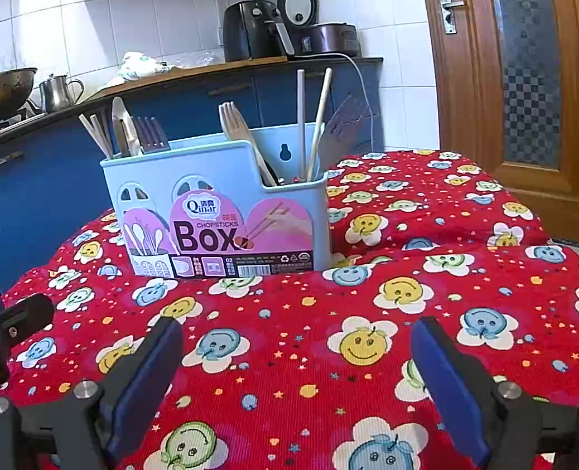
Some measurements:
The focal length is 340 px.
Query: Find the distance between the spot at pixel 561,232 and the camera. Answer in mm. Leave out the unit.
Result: 1123
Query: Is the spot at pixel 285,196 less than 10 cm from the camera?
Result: No
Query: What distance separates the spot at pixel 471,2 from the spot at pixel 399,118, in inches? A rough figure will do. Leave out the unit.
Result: 26
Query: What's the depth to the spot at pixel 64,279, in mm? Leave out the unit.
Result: 308
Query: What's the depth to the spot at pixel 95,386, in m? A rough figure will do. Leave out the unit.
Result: 0.07
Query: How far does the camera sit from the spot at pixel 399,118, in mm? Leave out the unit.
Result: 1484
